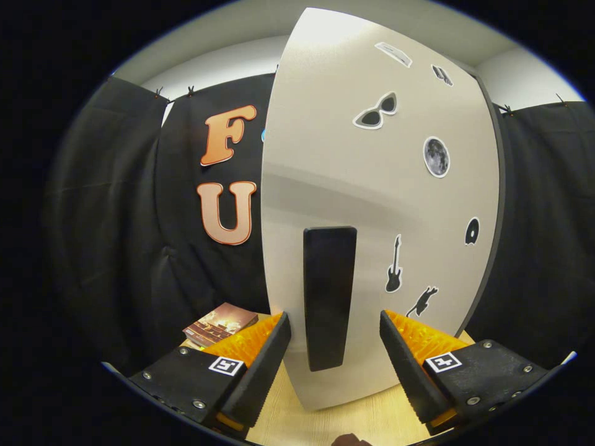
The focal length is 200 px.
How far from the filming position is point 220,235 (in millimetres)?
797

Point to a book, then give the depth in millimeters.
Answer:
(219, 323), 562 millimeters

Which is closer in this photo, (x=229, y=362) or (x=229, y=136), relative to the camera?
(x=229, y=362)

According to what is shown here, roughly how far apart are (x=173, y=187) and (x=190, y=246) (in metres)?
0.316

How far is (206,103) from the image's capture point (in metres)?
0.713

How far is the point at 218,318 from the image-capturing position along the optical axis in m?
0.593

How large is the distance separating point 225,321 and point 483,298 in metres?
1.192

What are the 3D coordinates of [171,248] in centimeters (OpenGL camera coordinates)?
(-60.0, -12.6, -81.4)

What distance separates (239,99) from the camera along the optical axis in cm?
69.4

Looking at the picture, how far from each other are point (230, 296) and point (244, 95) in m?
1.017

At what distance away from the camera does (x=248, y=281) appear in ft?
2.676

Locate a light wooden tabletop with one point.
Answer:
[336,415]

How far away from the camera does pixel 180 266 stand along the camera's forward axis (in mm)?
831

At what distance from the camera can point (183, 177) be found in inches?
30.79

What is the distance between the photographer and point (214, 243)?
0.813 m

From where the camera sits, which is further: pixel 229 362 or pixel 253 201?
pixel 253 201

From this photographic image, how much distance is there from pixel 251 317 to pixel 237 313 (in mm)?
57

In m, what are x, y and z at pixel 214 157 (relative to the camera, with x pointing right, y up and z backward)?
(-0.349, 0.306, -0.746)
